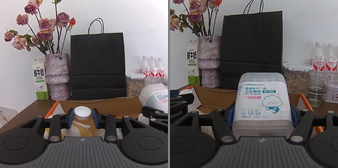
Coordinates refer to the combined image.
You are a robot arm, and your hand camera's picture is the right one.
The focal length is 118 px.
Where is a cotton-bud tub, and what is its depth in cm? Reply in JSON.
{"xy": [262, 101], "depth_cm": 11.5}
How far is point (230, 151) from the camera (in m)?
0.044
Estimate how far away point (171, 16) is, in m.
0.351
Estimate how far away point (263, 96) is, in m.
0.119
